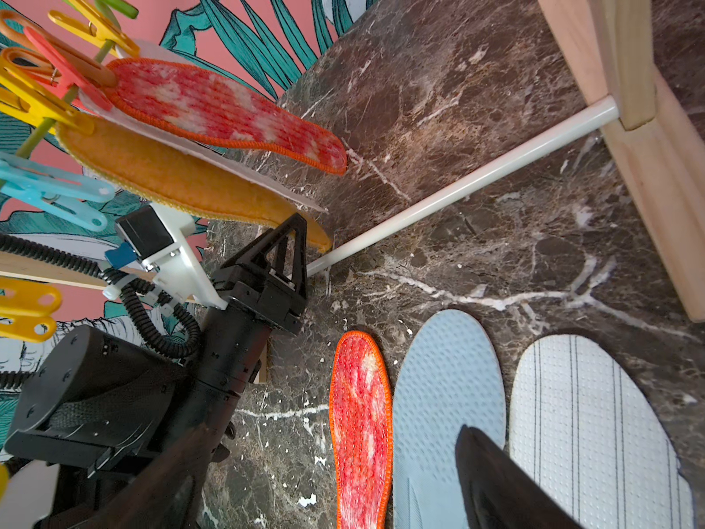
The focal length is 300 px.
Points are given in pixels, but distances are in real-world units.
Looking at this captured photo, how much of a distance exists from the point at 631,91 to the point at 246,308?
253mm

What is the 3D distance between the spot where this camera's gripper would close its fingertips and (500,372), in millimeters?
156

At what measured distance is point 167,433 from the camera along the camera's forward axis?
0.193m

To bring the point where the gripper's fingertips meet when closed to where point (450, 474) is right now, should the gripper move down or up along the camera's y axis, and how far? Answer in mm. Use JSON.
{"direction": "down", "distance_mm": 85}

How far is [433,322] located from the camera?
0.245 metres

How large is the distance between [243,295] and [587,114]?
242 mm

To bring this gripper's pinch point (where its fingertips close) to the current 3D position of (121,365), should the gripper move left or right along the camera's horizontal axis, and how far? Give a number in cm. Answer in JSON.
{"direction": "left", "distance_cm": 13.3}

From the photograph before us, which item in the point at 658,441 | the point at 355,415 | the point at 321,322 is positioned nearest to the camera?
the point at 658,441

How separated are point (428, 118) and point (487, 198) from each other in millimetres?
107

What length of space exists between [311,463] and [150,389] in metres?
0.207

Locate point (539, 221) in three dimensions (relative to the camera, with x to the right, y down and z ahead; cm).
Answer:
(12.7, -2.7, 21.5)

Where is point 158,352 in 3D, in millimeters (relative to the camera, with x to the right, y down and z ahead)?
(-136, 58, 195)

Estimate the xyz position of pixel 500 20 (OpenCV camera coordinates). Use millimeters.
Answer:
(125, -193, 268)

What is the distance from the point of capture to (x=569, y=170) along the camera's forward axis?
0.209m

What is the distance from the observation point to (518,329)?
0.686 feet

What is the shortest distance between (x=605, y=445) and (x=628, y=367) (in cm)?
4.1

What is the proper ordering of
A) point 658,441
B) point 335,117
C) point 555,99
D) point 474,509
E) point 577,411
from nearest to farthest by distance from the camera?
point 474,509
point 658,441
point 577,411
point 555,99
point 335,117

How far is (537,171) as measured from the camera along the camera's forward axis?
223mm

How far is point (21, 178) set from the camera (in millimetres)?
129

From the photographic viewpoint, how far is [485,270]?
0.764 feet

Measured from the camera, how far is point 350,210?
1.157 ft

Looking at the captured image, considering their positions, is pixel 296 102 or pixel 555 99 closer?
pixel 555 99

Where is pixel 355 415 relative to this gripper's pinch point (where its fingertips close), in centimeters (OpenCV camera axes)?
(1.0, 8.1, 18.5)

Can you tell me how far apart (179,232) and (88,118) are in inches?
3.17

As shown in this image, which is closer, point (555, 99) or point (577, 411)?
point (577, 411)

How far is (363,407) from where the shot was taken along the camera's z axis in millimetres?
274
